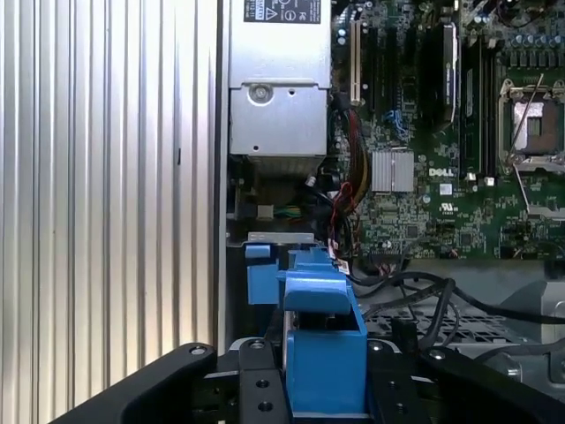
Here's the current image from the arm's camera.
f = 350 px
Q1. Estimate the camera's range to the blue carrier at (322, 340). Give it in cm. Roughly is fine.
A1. 10 cm.

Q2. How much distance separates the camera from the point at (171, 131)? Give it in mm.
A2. 388 mm.

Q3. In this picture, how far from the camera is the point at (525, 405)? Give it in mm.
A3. 84 mm.

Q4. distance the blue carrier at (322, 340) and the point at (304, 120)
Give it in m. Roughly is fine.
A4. 0.16 m.

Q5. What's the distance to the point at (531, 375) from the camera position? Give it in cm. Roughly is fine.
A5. 29 cm.

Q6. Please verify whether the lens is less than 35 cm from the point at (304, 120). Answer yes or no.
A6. Yes.

